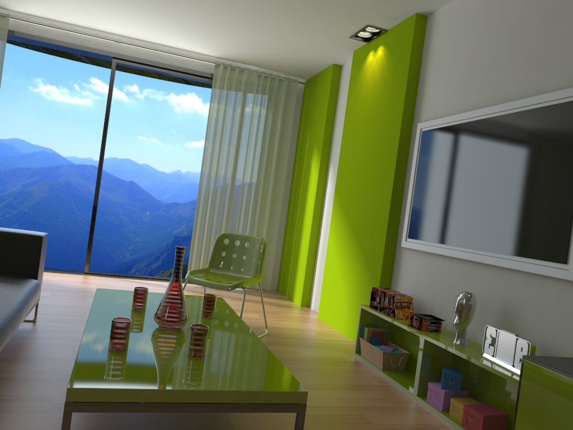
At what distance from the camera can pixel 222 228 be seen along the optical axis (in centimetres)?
582

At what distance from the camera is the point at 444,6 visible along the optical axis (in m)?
3.64

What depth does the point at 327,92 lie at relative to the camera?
5.39 m

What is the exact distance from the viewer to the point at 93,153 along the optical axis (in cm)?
1120

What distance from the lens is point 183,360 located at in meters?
1.96

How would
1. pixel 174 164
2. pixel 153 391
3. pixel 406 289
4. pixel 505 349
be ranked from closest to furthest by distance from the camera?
1. pixel 153 391
2. pixel 505 349
3. pixel 406 289
4. pixel 174 164

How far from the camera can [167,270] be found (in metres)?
11.8

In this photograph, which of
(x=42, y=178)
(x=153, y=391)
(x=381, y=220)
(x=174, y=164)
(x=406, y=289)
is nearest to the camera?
(x=153, y=391)

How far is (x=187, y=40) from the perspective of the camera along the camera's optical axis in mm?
5220

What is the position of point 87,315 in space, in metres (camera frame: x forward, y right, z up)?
(3.78, -1.52, -0.77)

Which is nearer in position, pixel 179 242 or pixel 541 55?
pixel 541 55

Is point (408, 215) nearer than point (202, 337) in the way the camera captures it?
No

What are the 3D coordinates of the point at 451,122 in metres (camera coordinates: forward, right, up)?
(3.34, 1.11, 0.62)

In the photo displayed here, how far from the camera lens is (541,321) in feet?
8.11

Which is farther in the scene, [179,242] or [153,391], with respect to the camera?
[179,242]

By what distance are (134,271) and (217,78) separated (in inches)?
280

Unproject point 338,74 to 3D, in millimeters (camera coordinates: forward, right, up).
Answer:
(5356, 565, 1513)

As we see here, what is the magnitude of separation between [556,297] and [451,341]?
64 centimetres

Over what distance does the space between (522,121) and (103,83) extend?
10362mm

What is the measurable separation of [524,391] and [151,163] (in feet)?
35.5

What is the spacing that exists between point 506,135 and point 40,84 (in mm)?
10444

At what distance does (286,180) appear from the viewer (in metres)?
6.17

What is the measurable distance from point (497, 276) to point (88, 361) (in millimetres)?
2160
